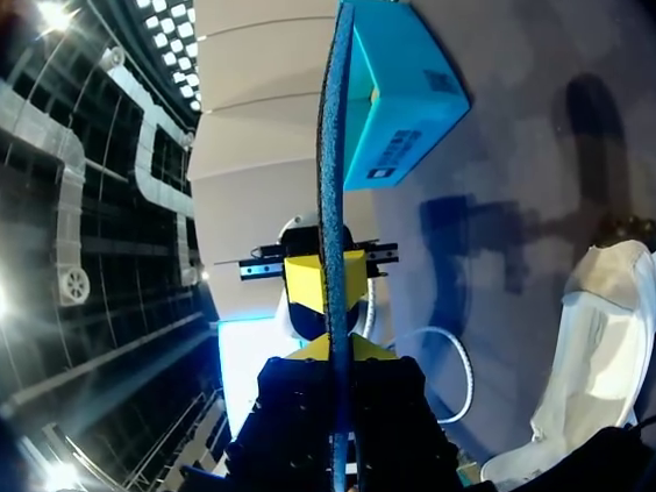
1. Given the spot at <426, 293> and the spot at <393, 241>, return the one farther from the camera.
the spot at <393, 241>
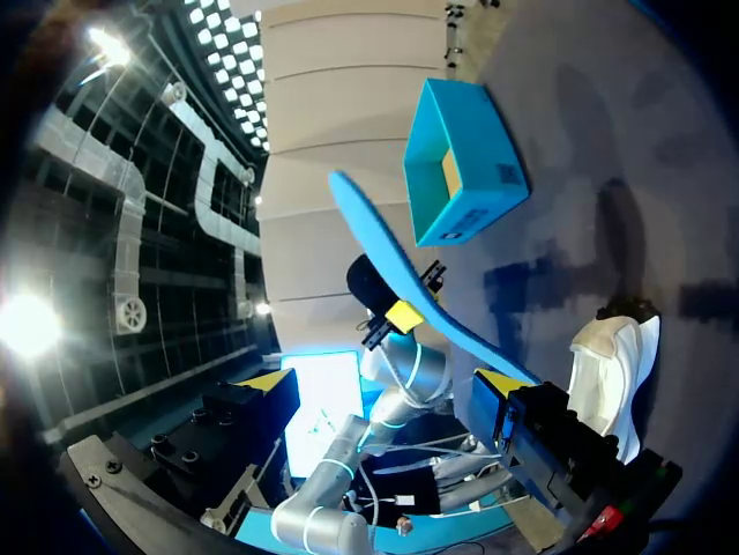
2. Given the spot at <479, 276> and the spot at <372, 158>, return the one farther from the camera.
the spot at <372, 158>
